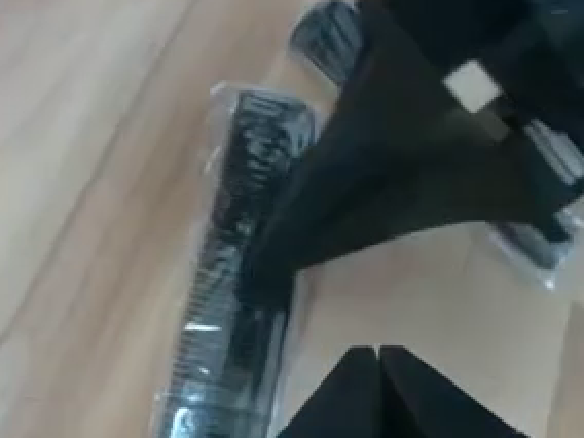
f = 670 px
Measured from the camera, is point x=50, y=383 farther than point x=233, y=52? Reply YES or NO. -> NO.
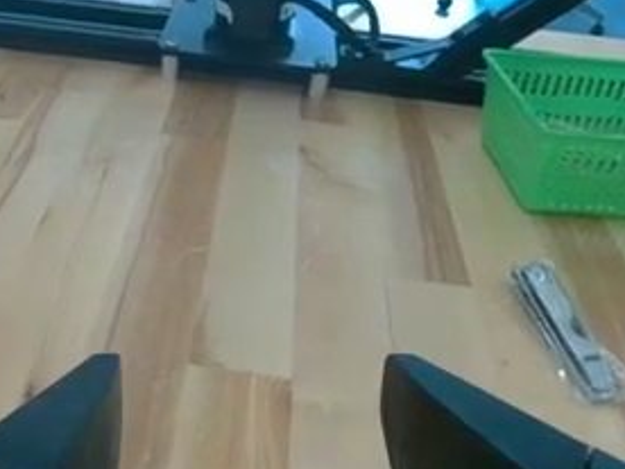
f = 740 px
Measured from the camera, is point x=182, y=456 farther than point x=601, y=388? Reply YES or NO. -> NO.
